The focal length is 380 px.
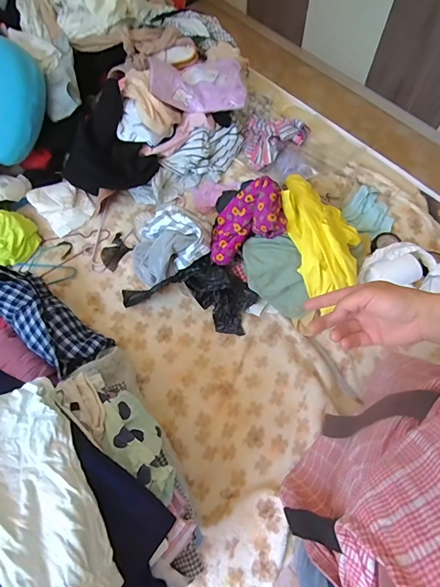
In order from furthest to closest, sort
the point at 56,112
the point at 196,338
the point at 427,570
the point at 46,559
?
1. the point at 56,112
2. the point at 196,338
3. the point at 46,559
4. the point at 427,570

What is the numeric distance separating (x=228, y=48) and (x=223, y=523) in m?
1.15

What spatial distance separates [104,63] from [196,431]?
3.116 ft

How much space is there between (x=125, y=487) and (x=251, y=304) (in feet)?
1.47

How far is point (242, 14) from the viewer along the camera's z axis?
1.94 metres

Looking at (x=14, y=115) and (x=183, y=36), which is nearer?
(x=14, y=115)

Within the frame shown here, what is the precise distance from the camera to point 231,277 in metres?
0.81

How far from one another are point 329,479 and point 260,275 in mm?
402

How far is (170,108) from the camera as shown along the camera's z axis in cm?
89.8

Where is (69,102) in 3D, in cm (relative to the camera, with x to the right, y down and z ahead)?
(-36.2, -46.0, 90.2)

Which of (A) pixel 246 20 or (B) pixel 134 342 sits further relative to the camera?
(A) pixel 246 20

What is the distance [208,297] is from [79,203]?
43.4 centimetres

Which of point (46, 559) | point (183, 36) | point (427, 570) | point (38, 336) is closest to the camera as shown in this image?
point (427, 570)

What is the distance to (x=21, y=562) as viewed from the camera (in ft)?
1.40

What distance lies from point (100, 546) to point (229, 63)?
1065 millimetres

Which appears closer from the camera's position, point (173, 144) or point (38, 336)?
point (38, 336)

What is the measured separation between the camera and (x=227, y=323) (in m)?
0.83

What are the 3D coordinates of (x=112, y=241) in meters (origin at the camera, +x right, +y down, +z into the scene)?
(-0.265, -0.129, 0.927)

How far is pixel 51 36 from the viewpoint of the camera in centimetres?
94.2

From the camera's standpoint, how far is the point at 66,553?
1.427ft

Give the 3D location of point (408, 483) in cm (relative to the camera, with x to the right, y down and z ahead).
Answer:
(12.5, 12.6, 24.9)

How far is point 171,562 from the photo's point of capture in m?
0.55

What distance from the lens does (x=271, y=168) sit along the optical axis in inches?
38.63
